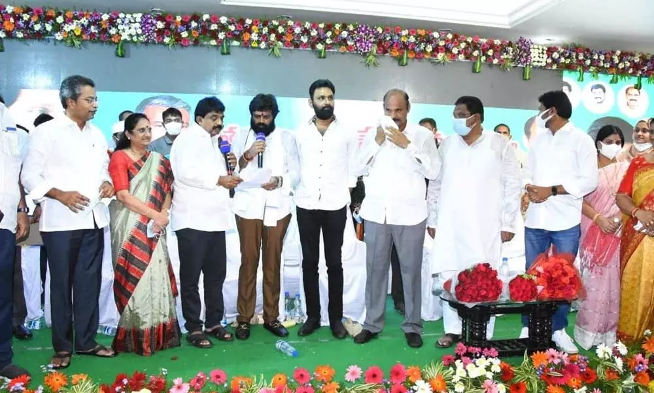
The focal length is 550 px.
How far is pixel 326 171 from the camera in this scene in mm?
3855

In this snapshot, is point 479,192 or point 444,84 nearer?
point 479,192

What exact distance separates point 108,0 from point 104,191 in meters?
3.49

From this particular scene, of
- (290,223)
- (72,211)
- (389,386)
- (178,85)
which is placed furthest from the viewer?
(178,85)

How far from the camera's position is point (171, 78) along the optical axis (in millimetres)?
6750

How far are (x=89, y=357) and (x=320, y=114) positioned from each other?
7.19ft

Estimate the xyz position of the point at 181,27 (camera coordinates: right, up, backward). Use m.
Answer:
(-1.69, 1.96, -6.33)

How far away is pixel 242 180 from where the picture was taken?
3.72 meters

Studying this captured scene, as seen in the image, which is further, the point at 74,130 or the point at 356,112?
the point at 356,112

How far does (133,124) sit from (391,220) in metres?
1.80

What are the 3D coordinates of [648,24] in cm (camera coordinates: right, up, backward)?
(386, 206, -656)

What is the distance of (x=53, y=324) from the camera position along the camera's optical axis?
331 centimetres

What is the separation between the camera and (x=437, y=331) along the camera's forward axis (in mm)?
4270

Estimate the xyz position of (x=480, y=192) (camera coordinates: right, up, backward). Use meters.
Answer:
(1.03, 0.03, -3.67)

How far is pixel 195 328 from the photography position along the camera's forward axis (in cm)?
378

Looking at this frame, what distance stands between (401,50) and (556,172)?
3.76 metres

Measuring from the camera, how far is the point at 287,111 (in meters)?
7.12

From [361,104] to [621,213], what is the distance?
4.23m

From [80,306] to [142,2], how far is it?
3.87 metres

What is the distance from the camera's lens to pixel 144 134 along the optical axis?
3.51 meters

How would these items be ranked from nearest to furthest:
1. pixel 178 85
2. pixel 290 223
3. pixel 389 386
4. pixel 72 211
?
1. pixel 389 386
2. pixel 72 211
3. pixel 290 223
4. pixel 178 85

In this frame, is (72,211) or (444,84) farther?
(444,84)

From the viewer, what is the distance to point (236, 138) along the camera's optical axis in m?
4.00
